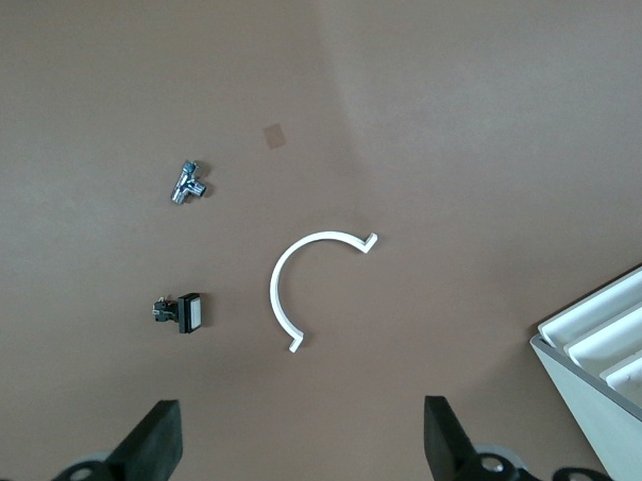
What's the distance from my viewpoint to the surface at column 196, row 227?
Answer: ~57.4 cm
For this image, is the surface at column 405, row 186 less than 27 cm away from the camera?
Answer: No
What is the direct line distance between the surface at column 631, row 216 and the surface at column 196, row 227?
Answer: ~60.8 cm
